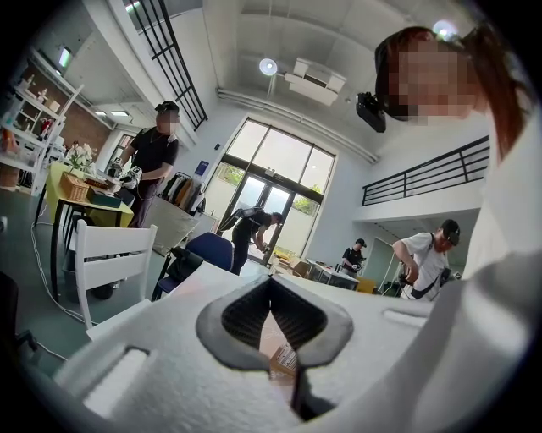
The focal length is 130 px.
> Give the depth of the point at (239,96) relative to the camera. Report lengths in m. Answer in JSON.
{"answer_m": 3.40}
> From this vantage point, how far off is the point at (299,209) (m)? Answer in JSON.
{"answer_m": 3.96}
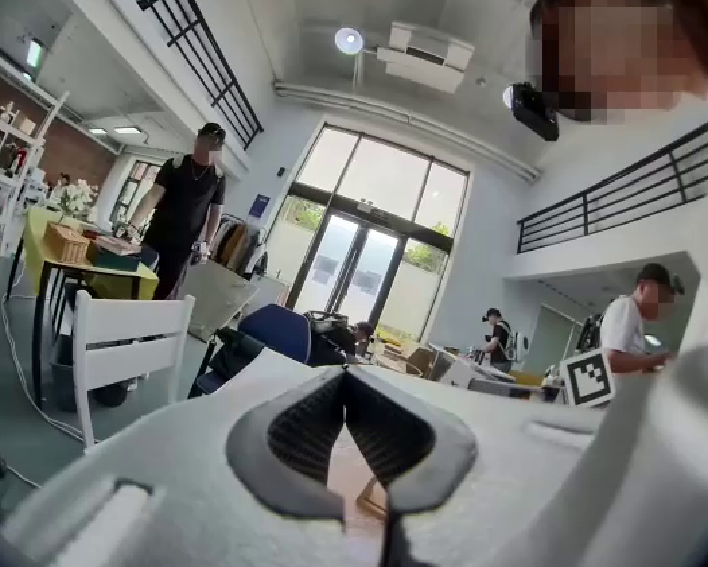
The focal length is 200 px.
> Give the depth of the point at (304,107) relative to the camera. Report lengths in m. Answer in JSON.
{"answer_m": 3.62}
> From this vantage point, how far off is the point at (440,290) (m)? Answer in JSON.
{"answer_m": 3.68}
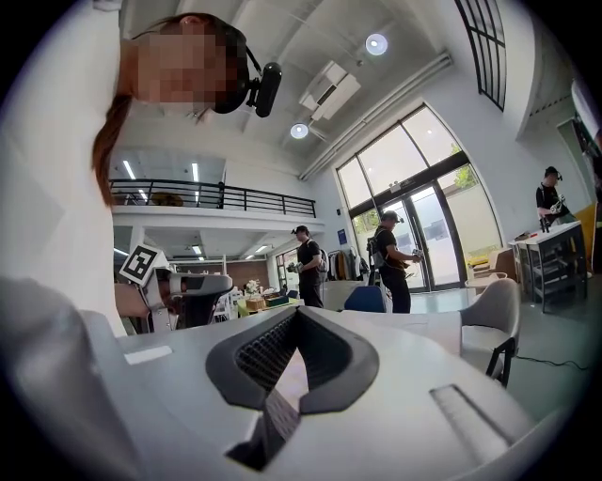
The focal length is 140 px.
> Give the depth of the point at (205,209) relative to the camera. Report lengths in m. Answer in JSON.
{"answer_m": 2.99}
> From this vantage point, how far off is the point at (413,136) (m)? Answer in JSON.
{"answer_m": 2.63}
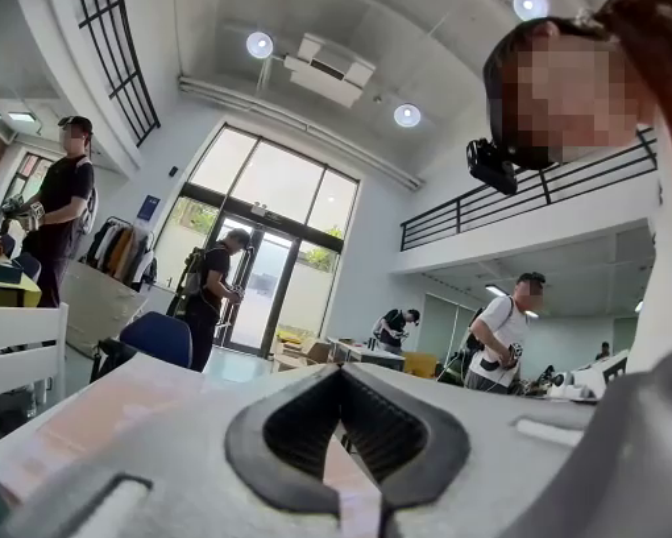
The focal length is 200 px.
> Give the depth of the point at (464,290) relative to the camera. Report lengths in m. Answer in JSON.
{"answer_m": 5.07}
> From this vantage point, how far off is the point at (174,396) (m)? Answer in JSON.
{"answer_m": 0.43}
